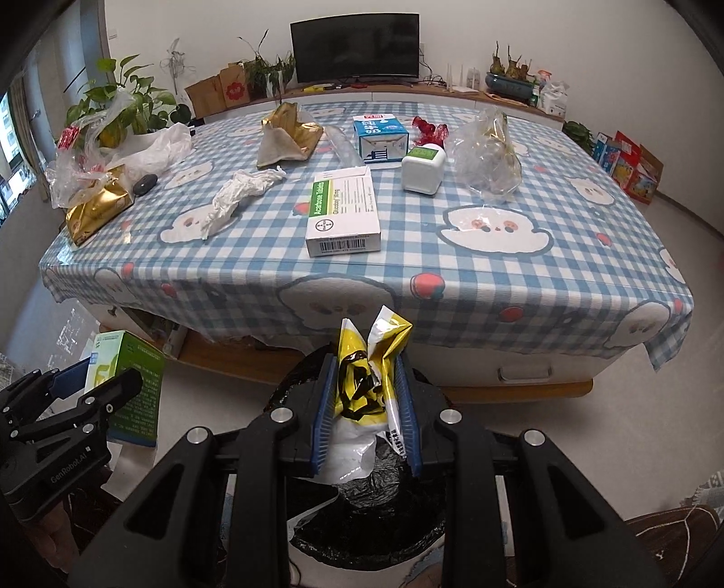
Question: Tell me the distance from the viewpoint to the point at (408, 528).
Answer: Around 10.7 inches

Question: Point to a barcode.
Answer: (342, 245)

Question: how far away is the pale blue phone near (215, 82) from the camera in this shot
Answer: Not in view

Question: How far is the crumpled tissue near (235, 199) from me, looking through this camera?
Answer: Around 10.6 inches

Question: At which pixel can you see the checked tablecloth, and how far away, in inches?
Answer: (453, 272), 8.6 inches

